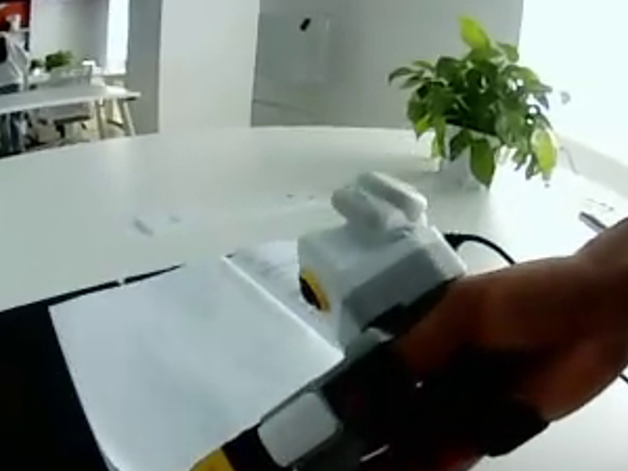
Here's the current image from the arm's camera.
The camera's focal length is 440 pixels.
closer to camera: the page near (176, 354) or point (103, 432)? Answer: Point (103, 432).
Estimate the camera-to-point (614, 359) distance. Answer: 0.15 m.
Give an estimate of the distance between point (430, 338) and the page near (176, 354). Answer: 0.20 m.
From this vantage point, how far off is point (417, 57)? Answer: 2.75 m.
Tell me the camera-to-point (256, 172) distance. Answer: 0.80 m.
